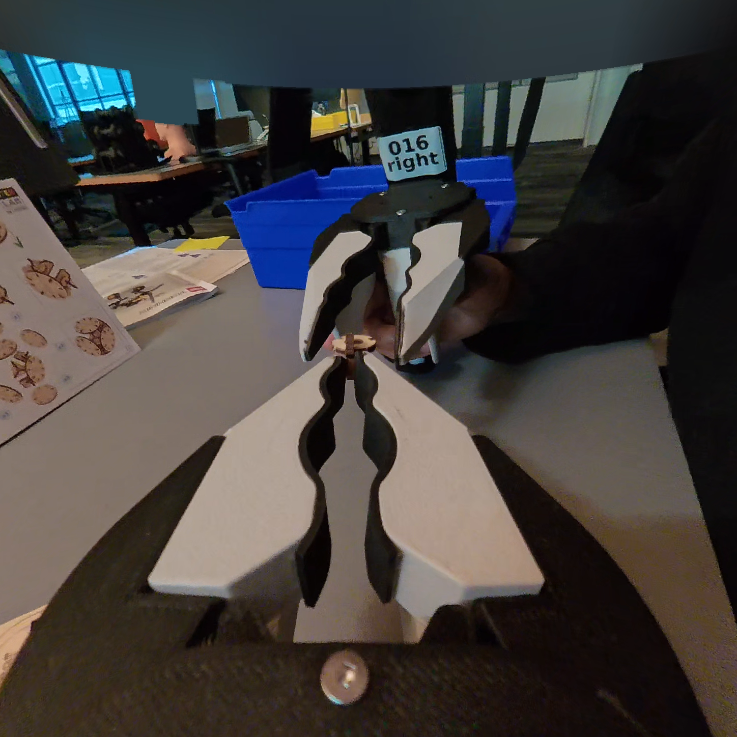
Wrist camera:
Q1. How far does pixel (x=320, y=366) sit from pixel (x=665, y=89), in millimeters?
A1. They're about 2365 mm apart.

Q2. Pixel (x=625, y=317): less than 520 mm from camera? Yes or no?
A2. yes

Q3. I'd like the distance from the camera to pixel (x=144, y=196). Measure in millimeters.
A3. Depth: 2332 mm.

Q4. Determine whether pixel (x=208, y=285) or pixel (x=665, y=89) is closer to the camera.
A4. Going with pixel (x=208, y=285).

Q5. depth of pixel (x=179, y=298)
Measure in millimeters.
A5. Roughly 490 mm from the viewpoint.

Q6. Give the depth of pixel (x=320, y=366) relative to the camera. Measure in millimeters.
A6. The camera is 122 mm from pixel (x=320, y=366).

